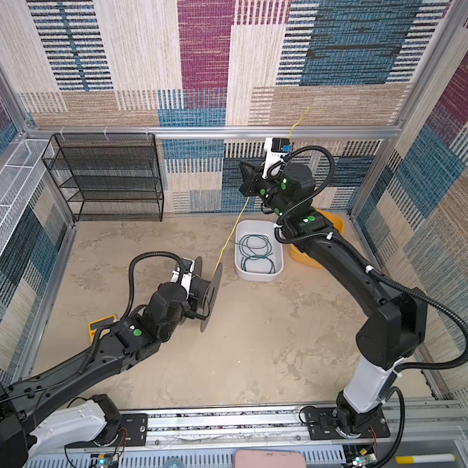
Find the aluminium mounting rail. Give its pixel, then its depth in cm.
(194, 437), 73.0 cm
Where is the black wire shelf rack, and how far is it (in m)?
(101, 177), 1.123 m
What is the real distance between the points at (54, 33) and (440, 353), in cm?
135.8
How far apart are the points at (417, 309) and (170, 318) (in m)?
0.423
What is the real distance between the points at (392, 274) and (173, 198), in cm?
86.1
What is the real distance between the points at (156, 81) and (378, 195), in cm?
88.9
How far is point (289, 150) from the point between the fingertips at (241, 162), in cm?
15.3
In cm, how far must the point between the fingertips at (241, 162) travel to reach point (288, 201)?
20.5
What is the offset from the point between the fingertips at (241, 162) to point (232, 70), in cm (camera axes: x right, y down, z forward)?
-1.7, -28.2, 7.3
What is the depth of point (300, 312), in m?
0.955
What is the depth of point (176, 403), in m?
0.783
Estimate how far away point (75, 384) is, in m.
0.463
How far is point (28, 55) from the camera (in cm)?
80.2
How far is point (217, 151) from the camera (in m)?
1.066
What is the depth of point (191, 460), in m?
0.704
